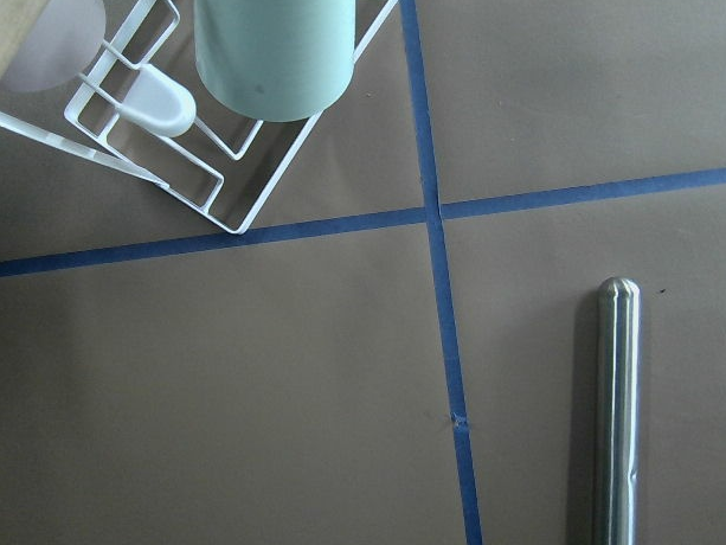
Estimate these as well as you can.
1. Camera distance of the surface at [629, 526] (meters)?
0.336 metres
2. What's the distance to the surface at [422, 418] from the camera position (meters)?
0.350 metres
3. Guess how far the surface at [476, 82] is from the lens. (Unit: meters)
0.344 metres
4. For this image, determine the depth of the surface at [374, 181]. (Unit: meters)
0.346 metres
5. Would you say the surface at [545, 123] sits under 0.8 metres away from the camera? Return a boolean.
true
